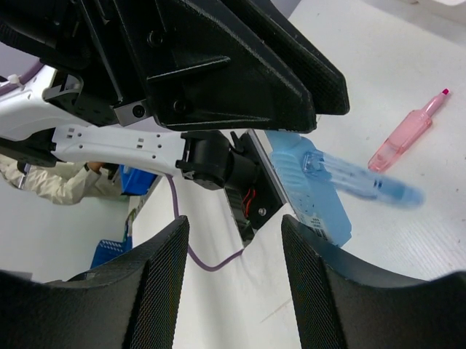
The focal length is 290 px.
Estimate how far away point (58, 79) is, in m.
0.25
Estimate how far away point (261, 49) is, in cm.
8.6
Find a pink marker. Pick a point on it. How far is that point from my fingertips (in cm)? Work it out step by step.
Where the fingertips would meet: at (236, 213), depth ~ 14.9 cm
Pink marker: at (418, 120), depth ~ 31.5 cm
Forward = object depth - fingertip depth = 31.5 - 14.9 = 16.6 cm
Right of the fingertips ~ 20.1 cm
Down from the fingertips ~ -8.3 cm
Straight-line distance = sqrt(forward**2 + right**2 + down**2) = sqrt(16.6**2 + 20.1**2 + (-8.3)**2) = 27.4 cm
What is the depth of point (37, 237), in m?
2.21
